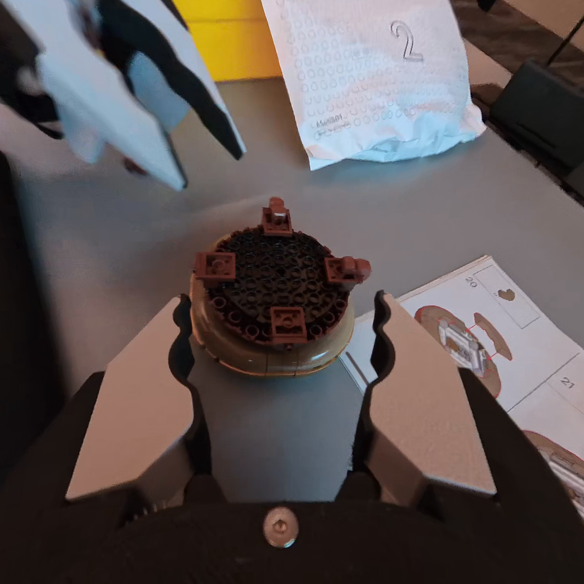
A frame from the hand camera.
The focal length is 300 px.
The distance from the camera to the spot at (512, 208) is 319 millimeters.
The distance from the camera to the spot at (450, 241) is 272 millimeters.
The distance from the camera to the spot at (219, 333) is 151 millimeters.
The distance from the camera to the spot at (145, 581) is 40 millimeters.
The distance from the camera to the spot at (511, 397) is 196 millimeters.
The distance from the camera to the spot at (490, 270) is 261 millimeters.
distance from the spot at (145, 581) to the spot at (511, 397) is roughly 230 millimeters
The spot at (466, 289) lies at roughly 244 millimeters from the camera.
